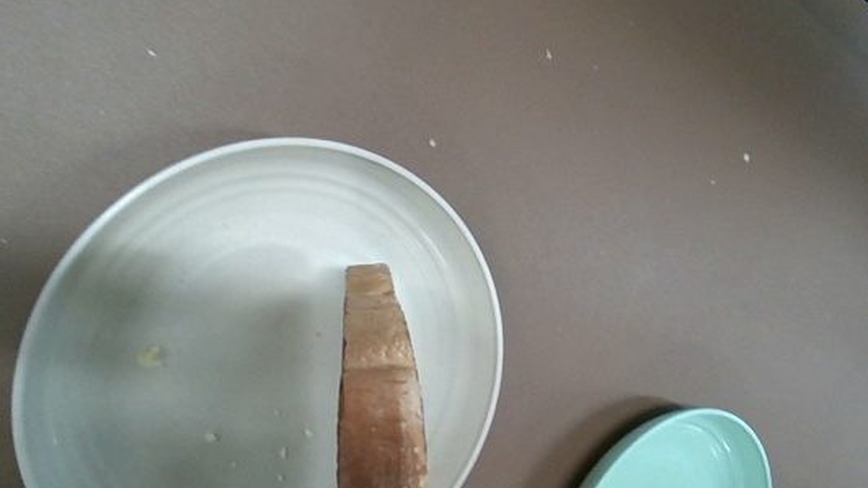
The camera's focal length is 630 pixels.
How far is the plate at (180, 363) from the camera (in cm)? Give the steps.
Actual size ~ 20.0 cm
Edge pixels: (14, 430), (492, 280)
Size in the image = sqrt((492 - 14)**2 + (430 - 280)**2) = 501 px
Distance = focal length * actual size / size in the image = 630 * 20.0 / 501 = 25.1 cm
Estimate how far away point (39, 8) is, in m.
0.219
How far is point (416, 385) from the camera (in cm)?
13.8
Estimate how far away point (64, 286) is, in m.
0.216
